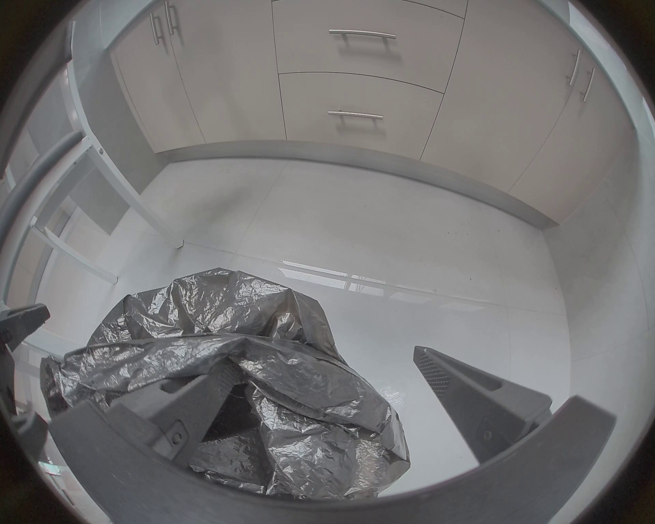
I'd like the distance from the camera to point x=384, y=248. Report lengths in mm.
approx. 458 mm
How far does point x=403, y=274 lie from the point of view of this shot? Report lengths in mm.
approx. 423 mm
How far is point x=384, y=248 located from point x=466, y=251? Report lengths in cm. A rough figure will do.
approx. 28 cm
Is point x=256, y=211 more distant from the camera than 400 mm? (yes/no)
yes
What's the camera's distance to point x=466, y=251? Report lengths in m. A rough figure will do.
approx. 0.46 m
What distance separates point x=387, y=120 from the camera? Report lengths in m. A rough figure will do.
approx. 0.41 m
